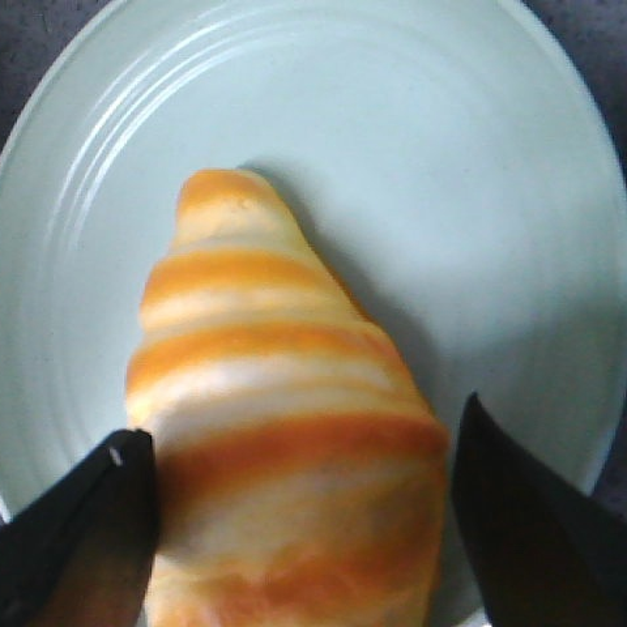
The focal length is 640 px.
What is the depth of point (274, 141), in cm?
19.4
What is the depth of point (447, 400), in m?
0.161
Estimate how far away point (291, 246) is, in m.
0.156
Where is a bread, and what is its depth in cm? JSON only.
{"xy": [301, 444], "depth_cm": 11.5}
